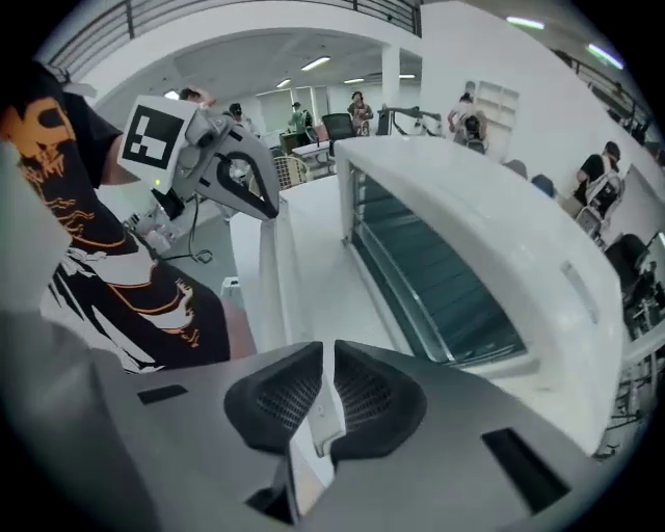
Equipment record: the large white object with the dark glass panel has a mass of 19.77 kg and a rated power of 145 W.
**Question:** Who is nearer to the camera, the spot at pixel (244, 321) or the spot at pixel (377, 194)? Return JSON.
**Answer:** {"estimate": "spot at pixel (377, 194)"}

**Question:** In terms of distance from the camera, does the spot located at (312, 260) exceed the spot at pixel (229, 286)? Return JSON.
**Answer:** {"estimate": false}

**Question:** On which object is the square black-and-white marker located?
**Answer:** On the other gripper device

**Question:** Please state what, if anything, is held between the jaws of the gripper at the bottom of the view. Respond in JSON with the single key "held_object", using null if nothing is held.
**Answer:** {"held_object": null}

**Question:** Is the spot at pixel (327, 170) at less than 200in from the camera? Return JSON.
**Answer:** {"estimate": true}

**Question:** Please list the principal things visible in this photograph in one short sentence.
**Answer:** The view includes a large white appliance-like object with a dark glass panel, two gripper devices, a black-and-white marker, several people, chairs, and ceiling lights.

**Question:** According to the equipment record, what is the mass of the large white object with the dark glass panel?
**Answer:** 19.77 kg

